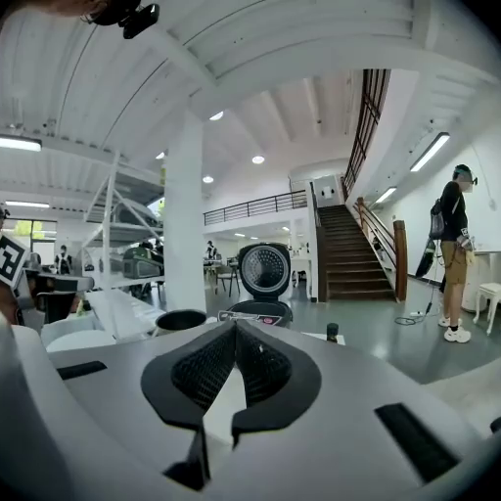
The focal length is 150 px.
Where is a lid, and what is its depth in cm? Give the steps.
Location: (264, 263)
Opposite edges: (240, 271), (290, 271)
Span in the image = 290 − 240 = 50 px
Actual span ≈ 24.8 cm
Distance from the camera = focal length × actual span / span in the image = 150 × 24.8 / 50 = 74.4 cm
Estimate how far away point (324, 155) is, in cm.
484.3
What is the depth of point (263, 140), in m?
5.071
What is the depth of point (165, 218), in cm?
113.5
